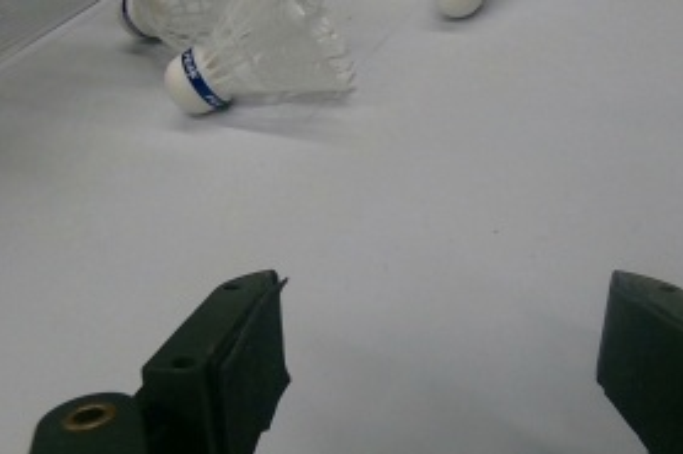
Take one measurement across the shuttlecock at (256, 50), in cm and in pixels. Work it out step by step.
Real size ≈ 7.5 cm
Opposite edges: (170, 64), (340, 38)
Size in pixels = √((340 − 170)² + (64 − 38)²) = 172 px
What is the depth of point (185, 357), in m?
0.069
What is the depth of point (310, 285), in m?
0.164
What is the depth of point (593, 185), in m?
0.171
